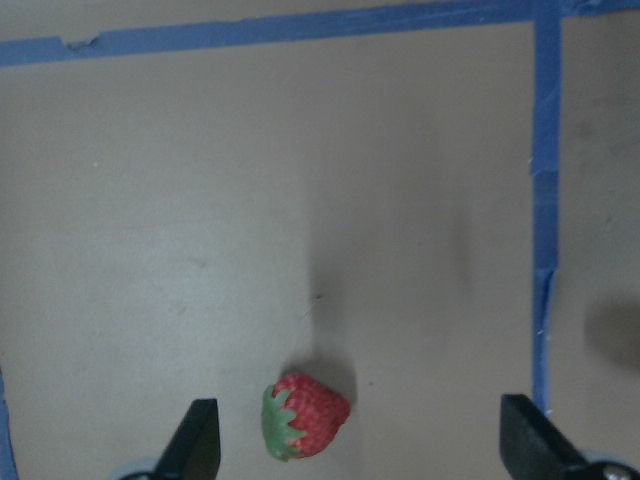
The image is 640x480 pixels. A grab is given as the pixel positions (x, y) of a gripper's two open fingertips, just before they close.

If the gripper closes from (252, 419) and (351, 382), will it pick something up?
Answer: Yes

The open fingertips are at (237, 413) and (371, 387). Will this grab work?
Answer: Yes

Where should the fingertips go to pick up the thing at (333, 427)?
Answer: [[240, 389], [373, 417]]

